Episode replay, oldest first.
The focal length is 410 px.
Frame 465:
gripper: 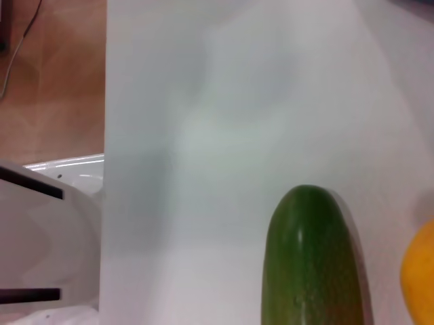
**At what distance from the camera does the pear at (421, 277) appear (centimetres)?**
17.2 cm

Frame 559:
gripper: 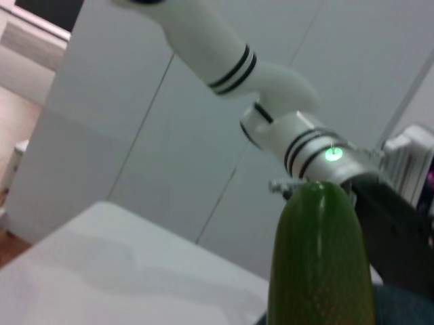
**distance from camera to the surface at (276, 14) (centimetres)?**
121.5 cm

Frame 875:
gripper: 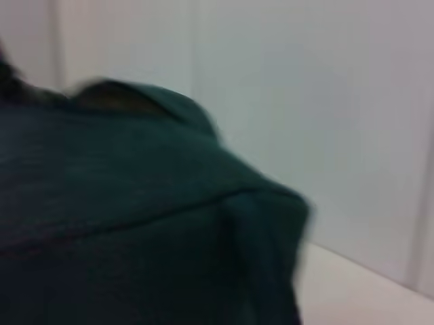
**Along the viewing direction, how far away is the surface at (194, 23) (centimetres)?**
54.5 cm

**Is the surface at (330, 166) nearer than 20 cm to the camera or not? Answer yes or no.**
no

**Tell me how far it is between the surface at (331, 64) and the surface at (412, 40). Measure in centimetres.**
7.7 cm

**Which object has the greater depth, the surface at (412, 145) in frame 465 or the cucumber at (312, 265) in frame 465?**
the surface at (412, 145) in frame 465

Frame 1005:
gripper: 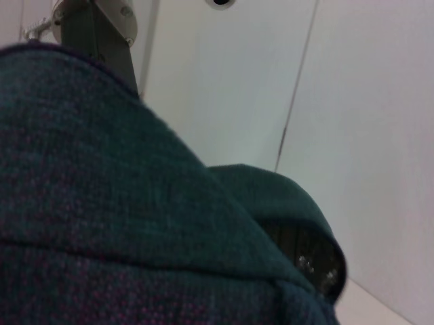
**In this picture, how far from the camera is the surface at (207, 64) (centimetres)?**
77.0 cm

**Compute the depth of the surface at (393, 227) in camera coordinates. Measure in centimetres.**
43.6 cm

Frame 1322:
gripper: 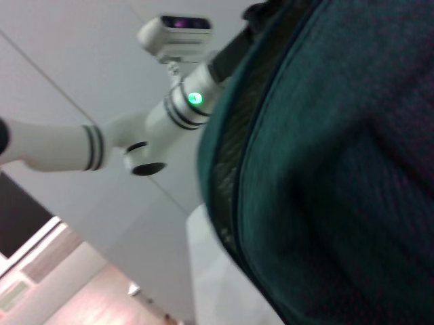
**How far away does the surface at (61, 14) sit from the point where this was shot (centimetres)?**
128.0 cm

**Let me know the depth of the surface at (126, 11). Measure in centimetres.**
127.2 cm

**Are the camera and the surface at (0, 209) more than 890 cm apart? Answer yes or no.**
no

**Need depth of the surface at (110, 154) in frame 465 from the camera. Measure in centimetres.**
26.3 cm

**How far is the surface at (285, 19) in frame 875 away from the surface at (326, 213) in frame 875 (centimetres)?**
21.1 cm

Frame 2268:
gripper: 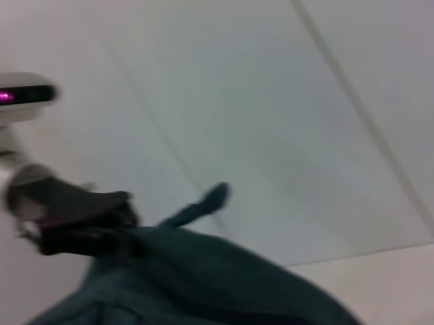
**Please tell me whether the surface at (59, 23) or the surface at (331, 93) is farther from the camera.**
the surface at (59, 23)

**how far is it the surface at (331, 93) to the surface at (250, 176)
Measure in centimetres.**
19.6 cm

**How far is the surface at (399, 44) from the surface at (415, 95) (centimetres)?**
5.6 cm

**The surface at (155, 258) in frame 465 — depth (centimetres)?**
23.9 cm

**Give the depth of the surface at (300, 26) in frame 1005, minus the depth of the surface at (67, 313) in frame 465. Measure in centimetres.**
-9.7 cm

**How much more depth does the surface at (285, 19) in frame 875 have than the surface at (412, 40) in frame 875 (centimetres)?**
9.2 cm

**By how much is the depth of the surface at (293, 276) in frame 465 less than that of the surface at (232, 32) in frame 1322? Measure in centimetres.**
110.1 cm

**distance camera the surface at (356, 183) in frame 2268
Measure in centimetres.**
51.9 cm

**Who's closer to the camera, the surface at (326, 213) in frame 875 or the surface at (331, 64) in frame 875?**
the surface at (331, 64) in frame 875

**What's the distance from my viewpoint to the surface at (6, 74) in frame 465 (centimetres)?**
146.5 cm

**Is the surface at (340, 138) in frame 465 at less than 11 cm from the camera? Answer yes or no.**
no

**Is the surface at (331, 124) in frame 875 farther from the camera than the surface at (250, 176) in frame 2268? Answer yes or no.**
no

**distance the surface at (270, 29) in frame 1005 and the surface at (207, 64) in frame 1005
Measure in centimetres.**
18.8 cm

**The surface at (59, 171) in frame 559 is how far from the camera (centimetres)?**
143.2 cm

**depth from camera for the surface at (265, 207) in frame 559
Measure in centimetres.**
130.4 cm

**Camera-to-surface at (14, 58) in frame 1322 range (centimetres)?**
133.0 cm

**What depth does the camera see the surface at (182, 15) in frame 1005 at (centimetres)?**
88.6 cm

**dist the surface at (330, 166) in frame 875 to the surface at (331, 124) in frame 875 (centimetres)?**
4.4 cm

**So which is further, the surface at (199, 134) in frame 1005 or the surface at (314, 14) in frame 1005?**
the surface at (199, 134) in frame 1005

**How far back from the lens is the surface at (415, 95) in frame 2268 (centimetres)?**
43.2 cm

